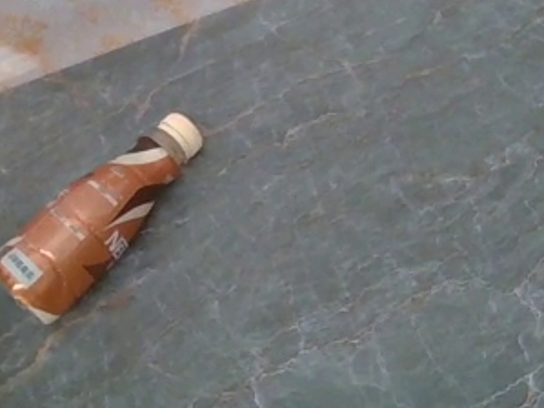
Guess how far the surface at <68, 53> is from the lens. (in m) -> 0.627 m
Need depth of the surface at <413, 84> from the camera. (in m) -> 0.462 m
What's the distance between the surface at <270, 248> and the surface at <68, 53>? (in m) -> 0.310 m
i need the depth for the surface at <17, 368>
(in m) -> 0.463 m
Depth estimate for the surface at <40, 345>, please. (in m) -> 0.465 m
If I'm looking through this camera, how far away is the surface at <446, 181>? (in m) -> 0.415 m
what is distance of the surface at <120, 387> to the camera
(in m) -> 0.425 m
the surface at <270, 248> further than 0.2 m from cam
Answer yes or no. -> Yes
